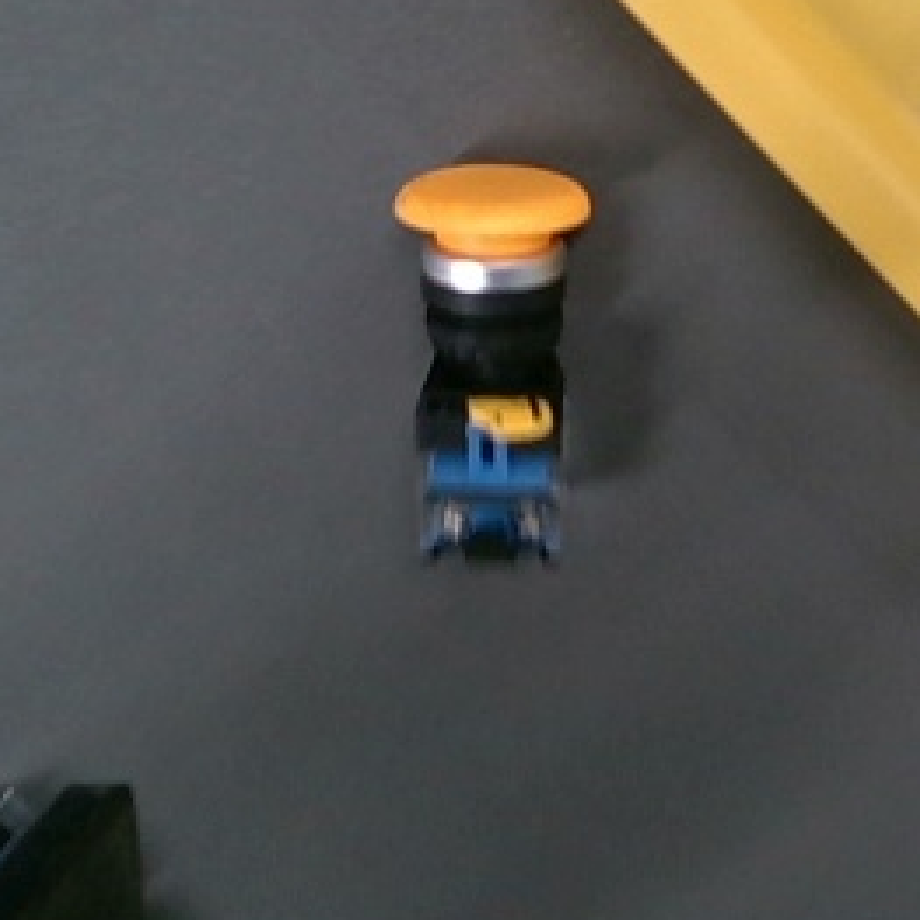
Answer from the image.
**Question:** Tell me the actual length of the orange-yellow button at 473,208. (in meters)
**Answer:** About 0.04 m

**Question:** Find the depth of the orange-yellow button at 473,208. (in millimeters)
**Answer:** About 254 mm

